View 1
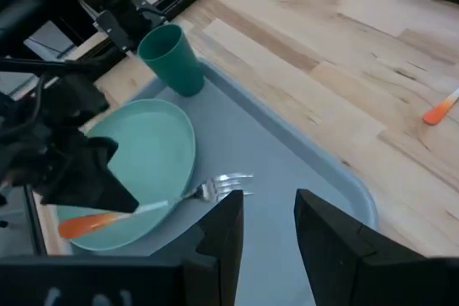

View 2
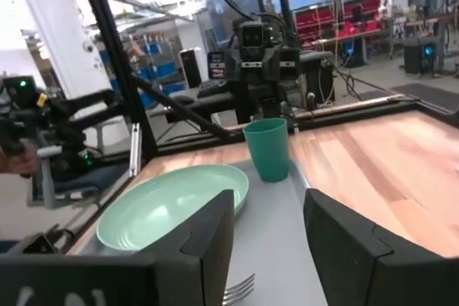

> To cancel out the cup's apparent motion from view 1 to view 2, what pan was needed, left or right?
Right.
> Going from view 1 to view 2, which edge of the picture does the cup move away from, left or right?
Left.
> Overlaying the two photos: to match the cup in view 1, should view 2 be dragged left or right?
Left.
